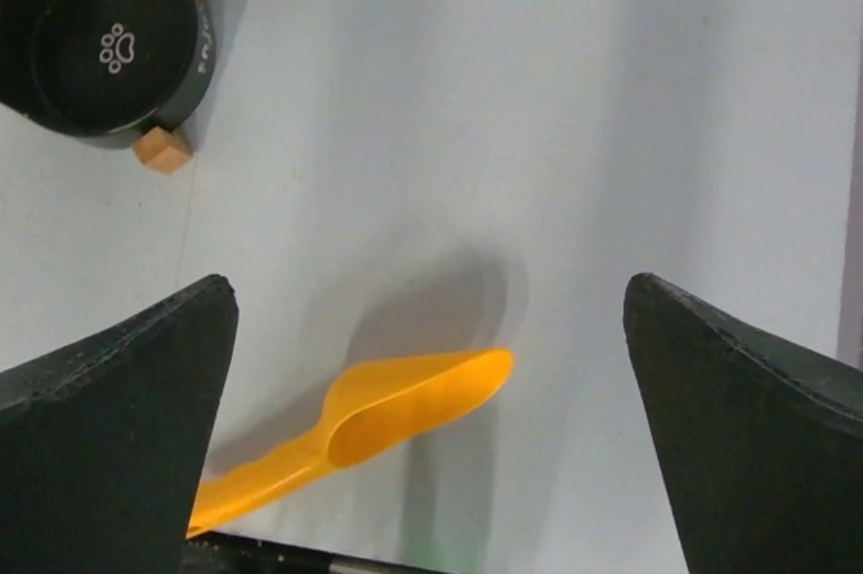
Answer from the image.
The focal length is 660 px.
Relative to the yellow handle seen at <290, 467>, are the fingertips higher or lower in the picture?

higher

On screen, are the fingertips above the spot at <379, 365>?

yes

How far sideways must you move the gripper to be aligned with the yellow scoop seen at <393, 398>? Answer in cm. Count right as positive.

-1.9

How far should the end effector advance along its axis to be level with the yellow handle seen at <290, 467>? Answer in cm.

4.5

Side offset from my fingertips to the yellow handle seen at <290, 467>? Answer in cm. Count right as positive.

-8.0

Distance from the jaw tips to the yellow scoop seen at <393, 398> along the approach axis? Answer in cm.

7.3

